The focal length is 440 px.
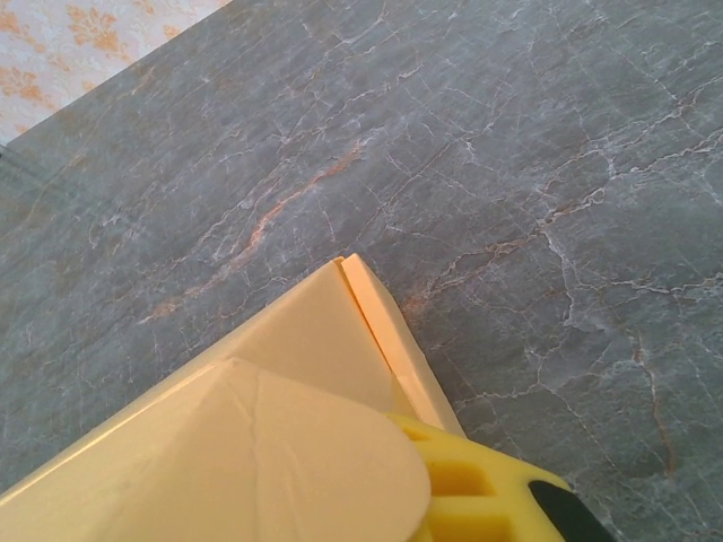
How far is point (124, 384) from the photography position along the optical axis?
0.261m

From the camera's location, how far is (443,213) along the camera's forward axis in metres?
0.201

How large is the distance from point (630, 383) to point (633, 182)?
0.248 ft

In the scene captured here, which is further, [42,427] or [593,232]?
[42,427]

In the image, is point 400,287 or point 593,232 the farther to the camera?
point 400,287

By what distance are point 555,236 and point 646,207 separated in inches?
1.29

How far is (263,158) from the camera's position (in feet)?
0.934

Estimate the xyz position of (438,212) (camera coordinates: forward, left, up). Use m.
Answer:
(0.203, -0.033, 0.025)

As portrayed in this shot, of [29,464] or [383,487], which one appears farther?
[29,464]

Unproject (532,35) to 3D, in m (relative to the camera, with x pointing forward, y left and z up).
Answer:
(0.219, -0.083, 0.116)

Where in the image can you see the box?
(294, 339)

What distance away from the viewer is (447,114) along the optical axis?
8.84 inches

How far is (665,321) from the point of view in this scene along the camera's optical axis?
14.3cm

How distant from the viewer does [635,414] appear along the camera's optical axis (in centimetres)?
13.7

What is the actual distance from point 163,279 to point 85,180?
19.8 centimetres

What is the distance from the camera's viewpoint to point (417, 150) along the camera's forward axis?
22.5 centimetres

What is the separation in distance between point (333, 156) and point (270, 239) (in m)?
0.060

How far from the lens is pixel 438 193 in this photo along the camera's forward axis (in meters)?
0.207
